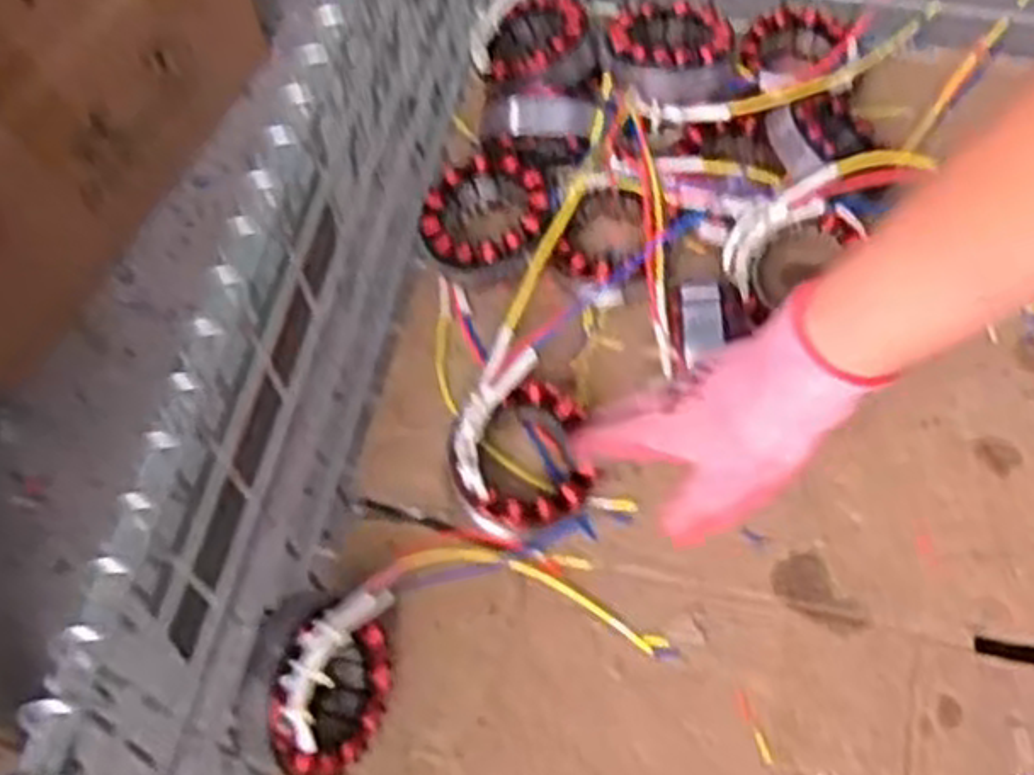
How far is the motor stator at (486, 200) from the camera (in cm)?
76.6
